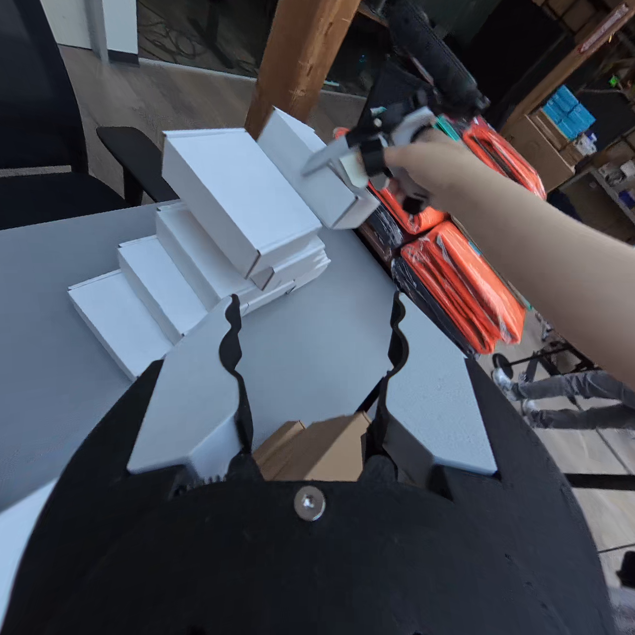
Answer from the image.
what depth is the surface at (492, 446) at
Its depth is about 6.3 cm.
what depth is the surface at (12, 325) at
Its depth is about 35.0 cm.
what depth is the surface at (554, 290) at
Its depth is about 23.8 cm.
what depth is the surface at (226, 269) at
Its depth is about 36.0 cm.
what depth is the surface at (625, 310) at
Its depth is about 21.0 cm.
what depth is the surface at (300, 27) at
Its depth is about 87.1 cm.
